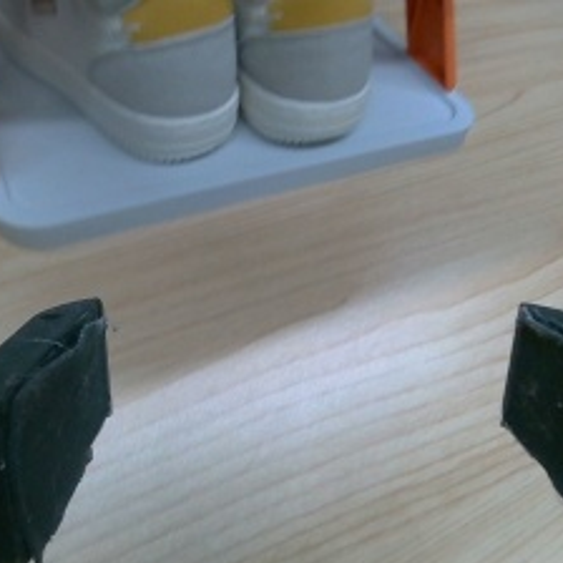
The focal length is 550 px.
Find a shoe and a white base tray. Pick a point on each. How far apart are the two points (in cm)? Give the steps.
Shoe: pixel (302, 36), depth ~ 21.3 cm
White base tray: pixel (74, 192), depth ~ 22.2 cm
Gap across the image ~ 11.0 cm
Depth gap = 22.2 - 21.3 = 0.9 cm
Distance = sqrt(gap across the image**2 + depth gap**2) = sqrt(11.0**2 + 0.9**2) = 11.0 cm
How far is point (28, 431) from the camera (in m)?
0.067
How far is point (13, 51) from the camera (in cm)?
25.8
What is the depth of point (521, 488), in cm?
18.0
